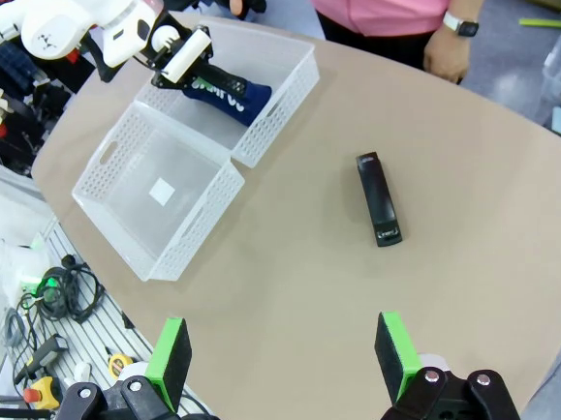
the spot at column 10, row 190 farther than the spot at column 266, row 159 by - 113.3 cm.
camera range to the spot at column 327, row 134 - 51.9 cm.
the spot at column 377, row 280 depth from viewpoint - 42.2 cm.
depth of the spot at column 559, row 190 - 36.4 cm.
